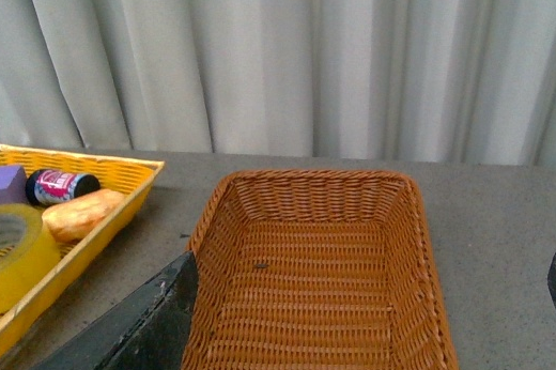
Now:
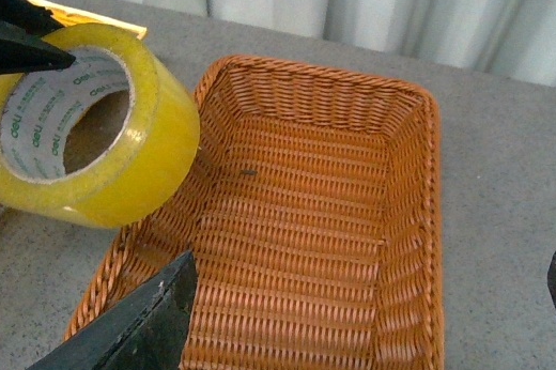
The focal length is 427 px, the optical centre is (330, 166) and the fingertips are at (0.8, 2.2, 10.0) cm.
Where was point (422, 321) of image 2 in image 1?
[436, 359]
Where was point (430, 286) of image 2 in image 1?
[437, 327]
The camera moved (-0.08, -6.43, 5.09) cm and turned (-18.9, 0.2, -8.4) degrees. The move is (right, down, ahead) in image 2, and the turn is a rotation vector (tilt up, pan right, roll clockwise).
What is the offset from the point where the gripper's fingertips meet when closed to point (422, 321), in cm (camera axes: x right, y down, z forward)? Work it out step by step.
Match in image 1: (436, 359)
Lens distortion: small
With the camera's turn undone = (436, 359) rotated by (18.9, -0.2, 8.4) degrees = (408, 219)
Parallax in y = 219 - 321 = -102 px
Pixels from centre = 219 - 166 = 53 px
Depth = (focal length * move down - pixels from centre * move ahead) / parallax = (427 * (-6.43) - 53 * 5.09) / (-102) = (-2745.61 - 269.77) / (-102) = -3015.38 / (-102) = 29.6 cm
Right of the camera = (x - centre x) * depth / focal length = (422 - 330) * 29.6 / 427 = 6.4 cm
Down from the camera = (y - centre y) * depth / focal length = (321 - 166) * 29.6 / 427 = 10.7 cm
Offset = (right, down, depth) - fingertips = (6.4, 10.7, 29.6) - (0.8, 2.2, 10.0) = (5.6, 8.5, 19.6) cm
Is that point where the fingertips would close? no
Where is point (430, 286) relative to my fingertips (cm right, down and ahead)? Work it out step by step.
Match in image 1: (437, 327)
Lens distortion: small
With the camera's turn undone = (437, 327) rotated by (18.9, -0.2, 8.4) degrees = (415, 192)
Parallax in y = 192 - 286 = -94 px
Pixels from centre = 192 - 166 = 26 px
Depth = (focal length * move down - pixels from centre * move ahead) / parallax = (427 * (-6.43) - 26 * 5.09) / (-94) = (-2745.61 - 132.34) / (-94) = -2877.95 / (-94) = 30.6 cm
Right of the camera = (x - centre x) * depth / focal length = (430 - 330) * 30.6 / 427 = 7.2 cm
Down from the camera = (y - centre y) * depth / focal length = (286 - 166) * 30.6 / 427 = 8.6 cm
Offset = (right, down, depth) - fingertips = (7.2, 8.6, 30.6) - (0.8, 2.2, 10.0) = (6.4, 6.4, 20.6) cm
Is that point where the fingertips would close? no
